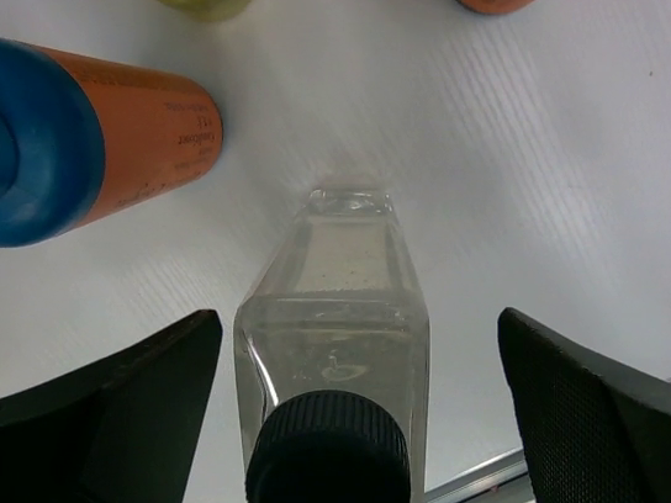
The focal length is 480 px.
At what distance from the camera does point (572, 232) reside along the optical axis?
10.15 inches

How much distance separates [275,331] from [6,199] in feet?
0.244

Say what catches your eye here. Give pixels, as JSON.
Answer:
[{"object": "clear bottle", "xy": [333, 282]}]

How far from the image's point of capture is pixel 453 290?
0.271 m

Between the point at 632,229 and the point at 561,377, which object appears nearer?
the point at 561,377

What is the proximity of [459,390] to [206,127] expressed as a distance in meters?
0.205

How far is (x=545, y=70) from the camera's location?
0.236 meters

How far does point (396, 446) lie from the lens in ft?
0.315

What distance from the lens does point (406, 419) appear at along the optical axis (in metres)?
0.106

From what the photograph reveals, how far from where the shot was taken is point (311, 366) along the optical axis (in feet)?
0.350

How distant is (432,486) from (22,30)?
1.147 feet

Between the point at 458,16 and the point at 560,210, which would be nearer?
the point at 458,16

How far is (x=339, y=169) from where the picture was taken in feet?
0.840

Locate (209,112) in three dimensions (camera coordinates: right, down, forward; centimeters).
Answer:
(-5.9, -6.5, 22.8)

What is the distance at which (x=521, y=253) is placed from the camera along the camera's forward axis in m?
0.263

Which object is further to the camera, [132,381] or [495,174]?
[495,174]

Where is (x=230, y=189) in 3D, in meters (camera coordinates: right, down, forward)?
(-0.057, -0.033, 0.262)

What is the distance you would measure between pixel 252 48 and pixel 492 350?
0.212 metres
